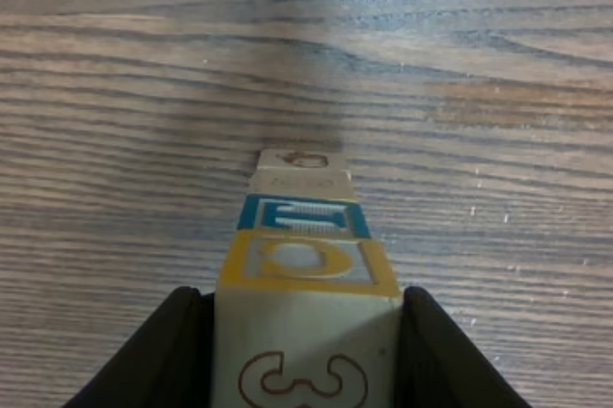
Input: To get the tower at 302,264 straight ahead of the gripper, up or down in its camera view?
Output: up
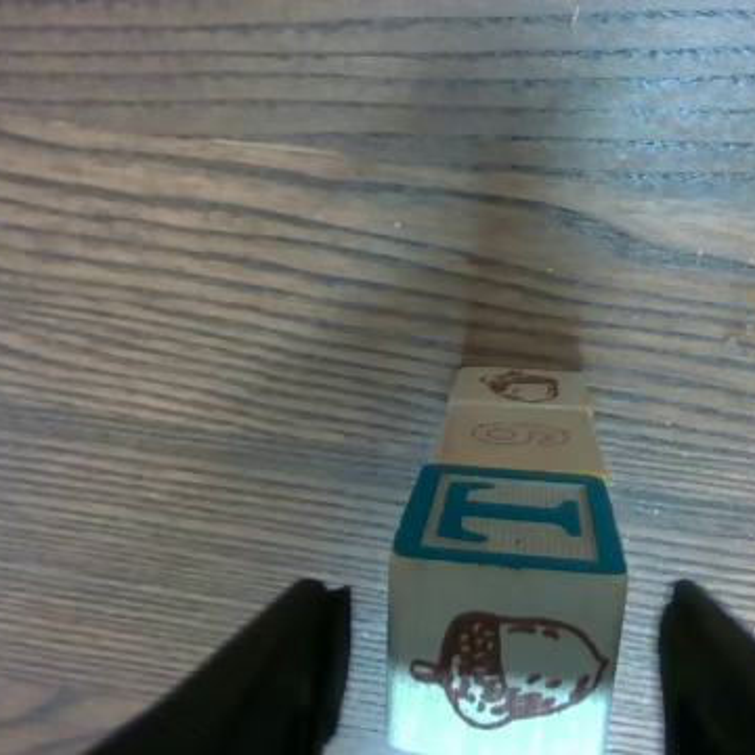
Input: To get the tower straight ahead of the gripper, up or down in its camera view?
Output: up
